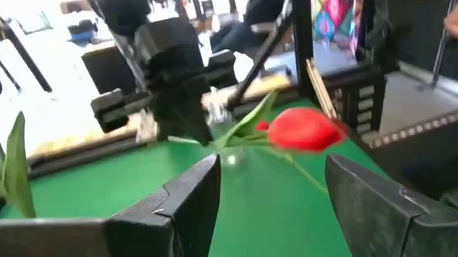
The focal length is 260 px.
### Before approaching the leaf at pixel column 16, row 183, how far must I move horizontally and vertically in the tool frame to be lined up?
left: 209 millimetres, down: 70 millimetres

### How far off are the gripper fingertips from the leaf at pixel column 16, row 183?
239 millimetres

